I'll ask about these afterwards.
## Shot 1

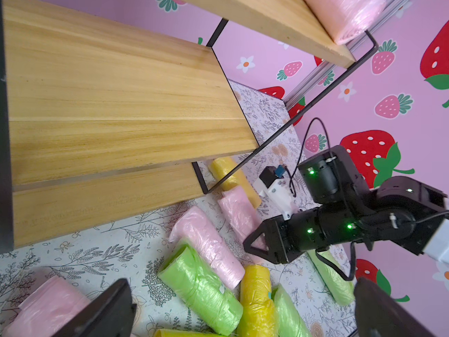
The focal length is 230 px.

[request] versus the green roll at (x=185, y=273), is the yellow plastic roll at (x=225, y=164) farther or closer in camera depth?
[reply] farther
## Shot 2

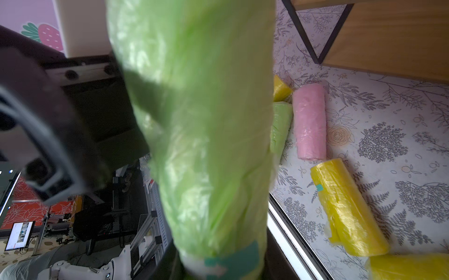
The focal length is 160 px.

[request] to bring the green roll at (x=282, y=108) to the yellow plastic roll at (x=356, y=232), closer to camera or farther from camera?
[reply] closer
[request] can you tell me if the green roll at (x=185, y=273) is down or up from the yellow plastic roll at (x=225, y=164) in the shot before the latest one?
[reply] down
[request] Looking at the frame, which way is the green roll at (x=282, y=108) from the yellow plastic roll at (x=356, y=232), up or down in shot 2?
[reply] up
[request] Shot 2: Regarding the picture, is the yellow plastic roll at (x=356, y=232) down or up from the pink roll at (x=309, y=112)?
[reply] down
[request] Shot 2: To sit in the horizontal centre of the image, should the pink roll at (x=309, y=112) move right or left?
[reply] left
